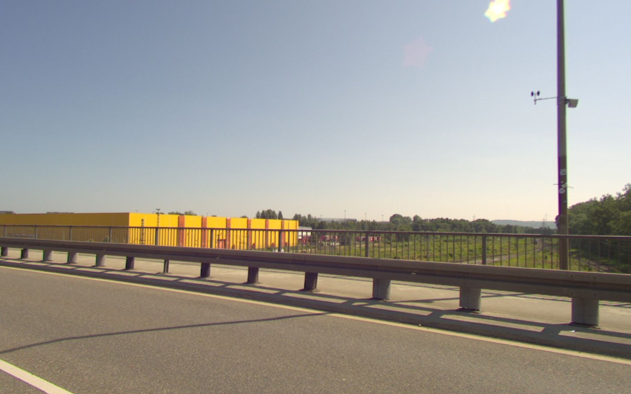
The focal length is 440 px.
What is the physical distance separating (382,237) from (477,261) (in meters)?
1.99

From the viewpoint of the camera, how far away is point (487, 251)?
29.2 ft

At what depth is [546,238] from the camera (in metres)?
8.48

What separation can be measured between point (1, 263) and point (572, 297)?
14840mm

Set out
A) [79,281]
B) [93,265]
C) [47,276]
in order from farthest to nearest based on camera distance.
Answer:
[93,265] > [47,276] > [79,281]

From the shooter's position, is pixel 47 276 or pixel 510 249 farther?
pixel 47 276

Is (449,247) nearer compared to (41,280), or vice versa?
(449,247)

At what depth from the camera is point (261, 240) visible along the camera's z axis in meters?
11.8

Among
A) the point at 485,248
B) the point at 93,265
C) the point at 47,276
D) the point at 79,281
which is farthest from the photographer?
the point at 93,265

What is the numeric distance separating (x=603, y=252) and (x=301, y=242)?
6.01 meters

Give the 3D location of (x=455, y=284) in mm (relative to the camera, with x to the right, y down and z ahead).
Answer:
(1875, 1161, 6259)

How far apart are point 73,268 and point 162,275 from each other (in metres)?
3.43

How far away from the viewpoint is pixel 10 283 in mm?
9554

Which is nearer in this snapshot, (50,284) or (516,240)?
(516,240)

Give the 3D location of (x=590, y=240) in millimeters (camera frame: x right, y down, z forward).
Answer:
(4599, 716, 8057)

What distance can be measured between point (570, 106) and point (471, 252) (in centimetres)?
310

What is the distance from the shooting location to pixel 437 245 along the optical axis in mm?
9564

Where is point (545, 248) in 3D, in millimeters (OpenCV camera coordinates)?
(4051, 895, 8394)

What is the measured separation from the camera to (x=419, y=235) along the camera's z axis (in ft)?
31.6

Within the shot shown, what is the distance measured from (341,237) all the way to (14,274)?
28.2 feet

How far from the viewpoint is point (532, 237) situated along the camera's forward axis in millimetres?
8399

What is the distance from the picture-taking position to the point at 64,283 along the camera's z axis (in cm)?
961

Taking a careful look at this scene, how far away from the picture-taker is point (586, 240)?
8.09 meters
